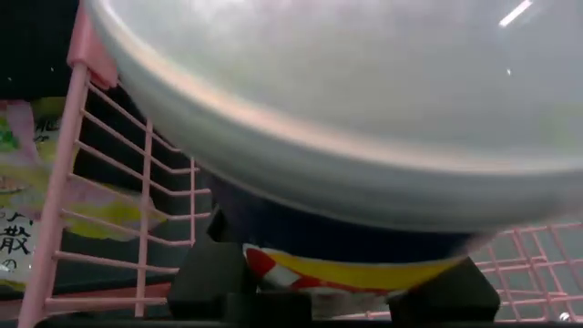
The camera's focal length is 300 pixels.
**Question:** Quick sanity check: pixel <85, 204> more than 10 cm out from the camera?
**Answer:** Yep.

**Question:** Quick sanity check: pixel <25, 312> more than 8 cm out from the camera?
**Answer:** Yep.

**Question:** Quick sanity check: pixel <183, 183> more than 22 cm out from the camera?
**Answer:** Yep.

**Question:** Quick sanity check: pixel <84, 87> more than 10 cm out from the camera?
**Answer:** Yep.

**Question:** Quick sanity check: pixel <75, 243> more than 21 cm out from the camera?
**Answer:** Yep.

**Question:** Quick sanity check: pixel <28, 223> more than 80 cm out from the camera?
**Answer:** Nope.

